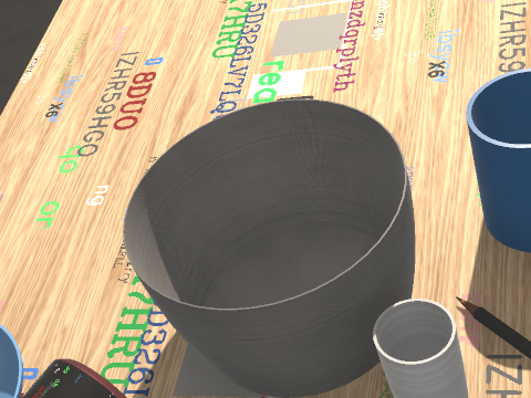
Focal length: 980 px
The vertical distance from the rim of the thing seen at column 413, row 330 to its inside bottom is 0.065 m.
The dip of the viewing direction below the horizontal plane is 42°.
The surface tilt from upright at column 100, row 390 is 56°.
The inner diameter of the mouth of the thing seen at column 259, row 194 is 0.168 m.
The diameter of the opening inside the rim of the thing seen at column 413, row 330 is 0.039 m.
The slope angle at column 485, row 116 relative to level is 90°.
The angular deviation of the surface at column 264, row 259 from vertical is 90°.
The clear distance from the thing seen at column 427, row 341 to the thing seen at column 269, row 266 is 0.011 m.
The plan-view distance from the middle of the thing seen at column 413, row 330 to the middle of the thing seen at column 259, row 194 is 0.116 m.
